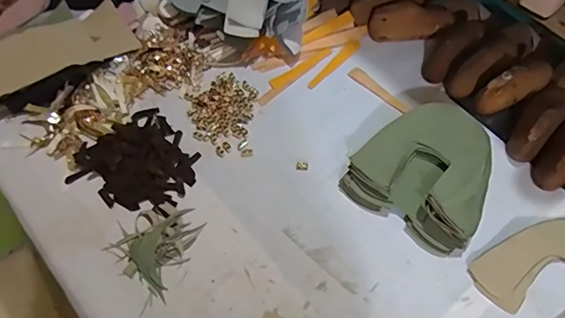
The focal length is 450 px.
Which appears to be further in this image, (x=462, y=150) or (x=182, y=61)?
(x=182, y=61)

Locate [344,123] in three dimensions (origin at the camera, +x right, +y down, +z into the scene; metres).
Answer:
(0.092, -0.053, 0.667)

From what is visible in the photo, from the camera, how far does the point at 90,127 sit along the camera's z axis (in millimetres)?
676

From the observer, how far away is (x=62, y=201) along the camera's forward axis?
2.071ft

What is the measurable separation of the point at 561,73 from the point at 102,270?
0.733 meters

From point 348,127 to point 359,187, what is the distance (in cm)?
11.5

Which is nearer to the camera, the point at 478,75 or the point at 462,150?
the point at 462,150

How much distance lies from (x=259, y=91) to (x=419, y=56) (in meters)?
0.262

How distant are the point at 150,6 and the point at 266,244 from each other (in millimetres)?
466

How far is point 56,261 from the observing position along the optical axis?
1.948ft

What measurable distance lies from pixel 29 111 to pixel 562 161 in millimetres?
763

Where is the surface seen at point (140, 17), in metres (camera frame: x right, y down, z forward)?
(-0.247, -0.246, 0.776)

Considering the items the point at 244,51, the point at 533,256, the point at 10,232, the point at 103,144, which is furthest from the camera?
the point at 10,232

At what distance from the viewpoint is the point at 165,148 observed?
64.2 centimetres

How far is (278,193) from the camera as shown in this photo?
0.617 m

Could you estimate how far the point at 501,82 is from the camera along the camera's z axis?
61.6 cm

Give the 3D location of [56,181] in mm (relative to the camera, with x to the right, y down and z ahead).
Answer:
(-324, 33, 641)

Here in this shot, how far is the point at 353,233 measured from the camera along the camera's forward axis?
584 mm

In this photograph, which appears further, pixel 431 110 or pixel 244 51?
pixel 244 51

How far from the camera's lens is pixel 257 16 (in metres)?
0.676

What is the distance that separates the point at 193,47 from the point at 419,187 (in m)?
0.425

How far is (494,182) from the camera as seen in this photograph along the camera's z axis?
1.966 feet

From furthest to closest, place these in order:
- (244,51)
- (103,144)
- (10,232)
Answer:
1. (10,232)
2. (244,51)
3. (103,144)
